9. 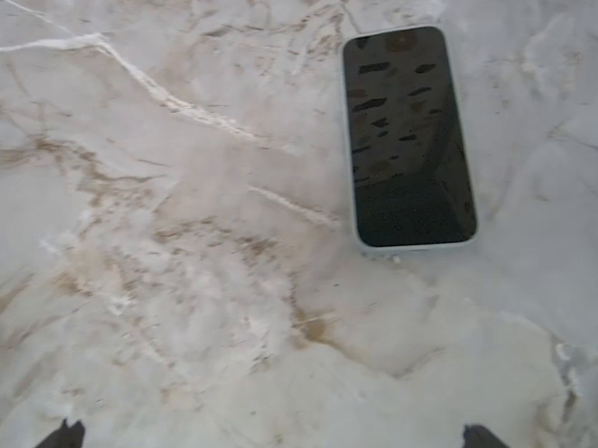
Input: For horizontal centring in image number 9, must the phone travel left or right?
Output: left
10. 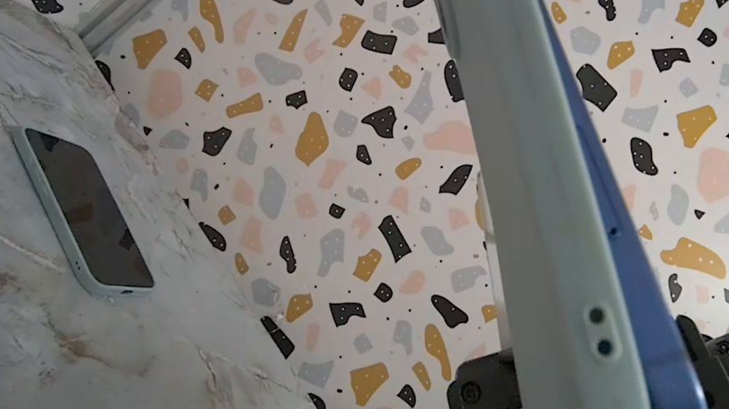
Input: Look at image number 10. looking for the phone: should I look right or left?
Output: left
